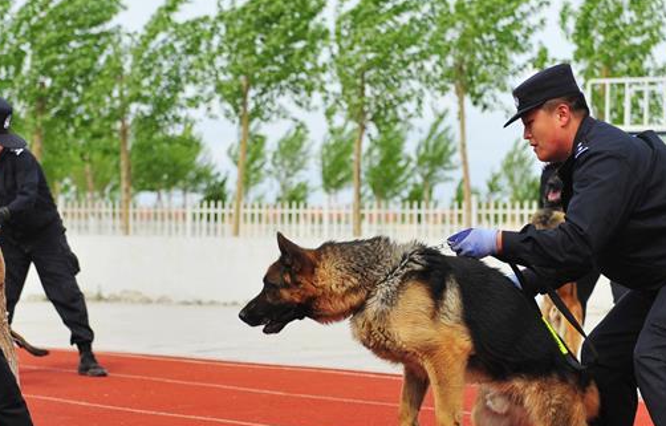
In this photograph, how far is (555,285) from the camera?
6684 mm

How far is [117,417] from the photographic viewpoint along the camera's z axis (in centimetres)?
1072

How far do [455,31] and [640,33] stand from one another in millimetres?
6503

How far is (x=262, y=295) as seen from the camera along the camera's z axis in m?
7.22

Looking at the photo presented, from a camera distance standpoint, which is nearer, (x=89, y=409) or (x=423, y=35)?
(x=89, y=409)

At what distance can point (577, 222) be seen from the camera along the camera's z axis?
6455 mm

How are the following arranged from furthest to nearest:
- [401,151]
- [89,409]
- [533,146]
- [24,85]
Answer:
[401,151]
[24,85]
[89,409]
[533,146]

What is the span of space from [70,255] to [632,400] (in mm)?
7524

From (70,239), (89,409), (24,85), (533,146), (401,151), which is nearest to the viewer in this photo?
(533,146)

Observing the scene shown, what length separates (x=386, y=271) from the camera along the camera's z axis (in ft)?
23.0

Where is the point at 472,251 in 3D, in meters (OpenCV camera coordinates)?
(0.60, 0.17, 6.35)

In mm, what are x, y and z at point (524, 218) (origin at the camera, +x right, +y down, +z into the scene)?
(3435, 96, 26434)

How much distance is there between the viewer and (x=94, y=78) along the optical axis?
3510 centimetres

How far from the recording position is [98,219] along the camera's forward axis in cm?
3194

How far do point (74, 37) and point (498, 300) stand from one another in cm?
2919

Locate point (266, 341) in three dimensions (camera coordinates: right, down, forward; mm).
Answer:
(-820, 1576, 17877)

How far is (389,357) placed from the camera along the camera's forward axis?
704 centimetres

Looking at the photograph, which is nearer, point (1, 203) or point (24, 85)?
point (1, 203)

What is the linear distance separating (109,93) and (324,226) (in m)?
8.36

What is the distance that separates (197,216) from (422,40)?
5984mm

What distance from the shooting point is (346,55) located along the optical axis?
101 feet

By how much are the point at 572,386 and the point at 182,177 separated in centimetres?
4765

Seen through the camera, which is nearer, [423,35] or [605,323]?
[605,323]
